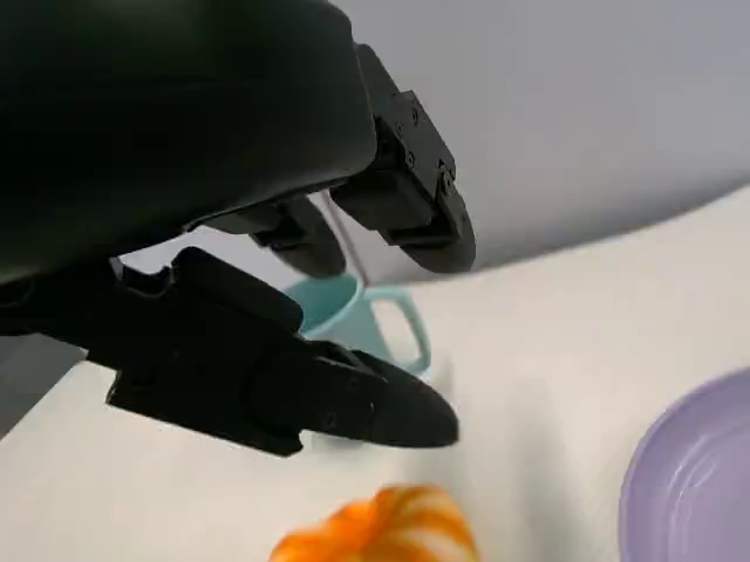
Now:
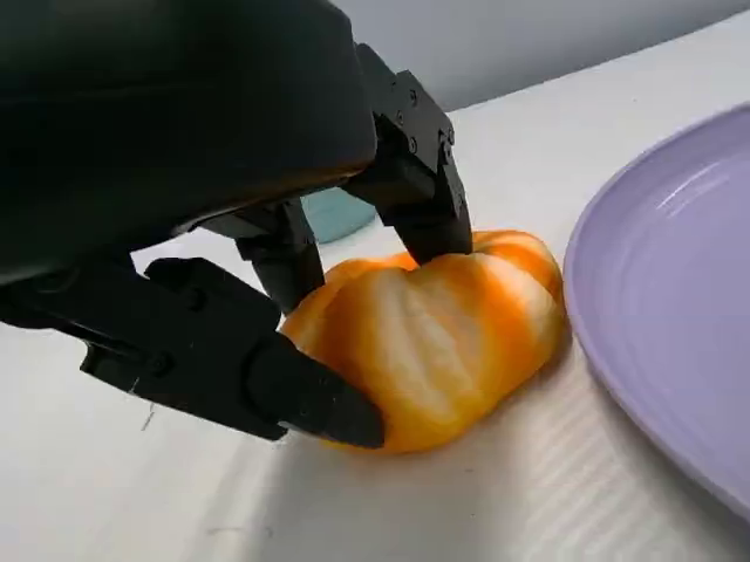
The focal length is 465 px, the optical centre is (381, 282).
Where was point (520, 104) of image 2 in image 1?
[508, 288]
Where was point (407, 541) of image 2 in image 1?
out of view
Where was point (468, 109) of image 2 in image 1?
[458, 284]
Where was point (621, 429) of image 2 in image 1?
out of view
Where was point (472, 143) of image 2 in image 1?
[472, 334]
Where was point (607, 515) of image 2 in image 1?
out of view
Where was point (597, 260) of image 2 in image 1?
[635, 547]
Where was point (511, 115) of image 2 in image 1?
[502, 301]
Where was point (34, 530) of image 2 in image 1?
out of view
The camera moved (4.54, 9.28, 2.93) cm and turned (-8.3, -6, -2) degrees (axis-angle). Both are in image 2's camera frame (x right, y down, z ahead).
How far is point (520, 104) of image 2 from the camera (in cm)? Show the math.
In image 1: (508, 288)
Lens distortion: small
With the camera's turn undone = (508, 288) rotated by (8.3, 6, 2) degrees = (564, 225)
Disparity in y = 225 - 104 = 121 px
Pixels from centre = 225 - 282 = -57 px
Depth = (focal length · move down - pixels from centre · move ahead) / disparity = (465 · 9.28 - (-57) · 2.93) / 121 = (4315.2 - (-167.01)) / 121 = 4482.21 / 121 = 37.0 cm
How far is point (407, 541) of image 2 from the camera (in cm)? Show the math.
In image 1: out of view, so can't triangulate
Depth ≈ 12.3 cm
